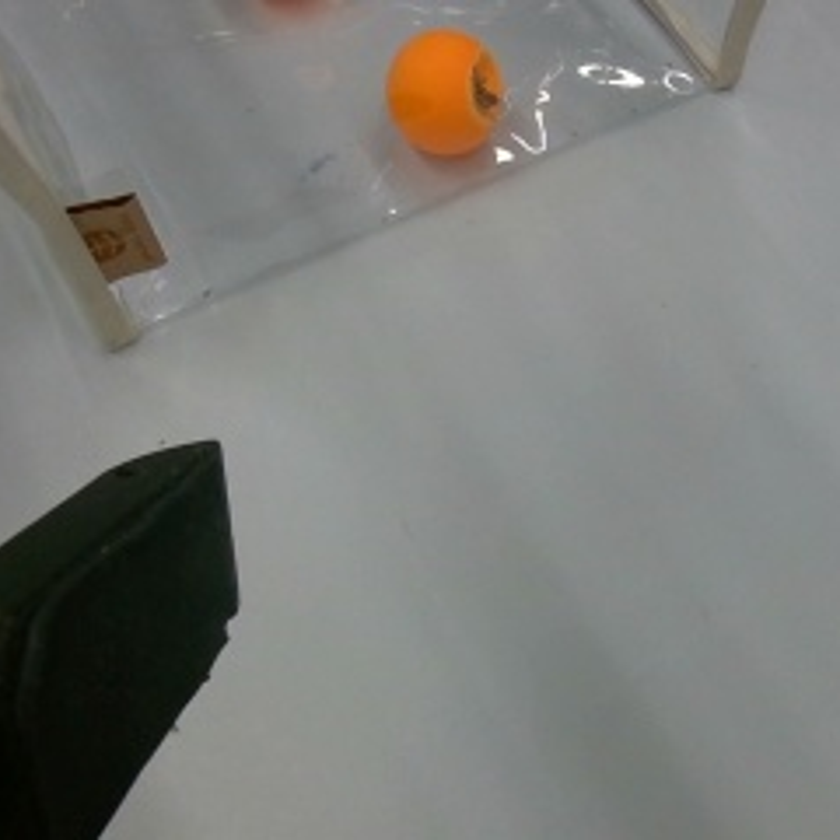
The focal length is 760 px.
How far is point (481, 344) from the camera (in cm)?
25.1
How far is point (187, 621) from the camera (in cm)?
7.6
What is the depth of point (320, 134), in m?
0.279
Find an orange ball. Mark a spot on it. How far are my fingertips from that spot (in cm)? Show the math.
Where the fingertips would meet: pixel (594, 463), depth ≈ 11.2 cm
Orange ball: pixel (446, 85), depth ≈ 25.7 cm
Ahead = object depth − fingertip depth = 25.7 − 11.2 = 14.5 cm
Right of the fingertips ≈ -3.9 cm
Down from the fingertips ≈ -11.9 cm
Straight-line distance = √(ahead² + right² + down²) = √(14.5² + (-3.9)² + (-11.9)²) = 19.2 cm
